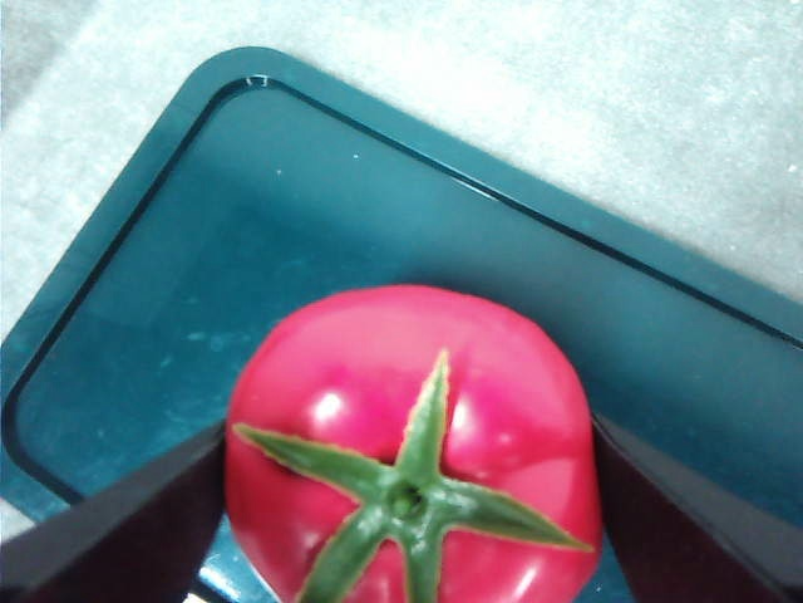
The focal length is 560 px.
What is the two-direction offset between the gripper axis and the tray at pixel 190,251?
7.1 cm to the left and 2.2 cm up

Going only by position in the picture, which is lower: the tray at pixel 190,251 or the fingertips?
the fingertips

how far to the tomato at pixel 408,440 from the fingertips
3.3 cm

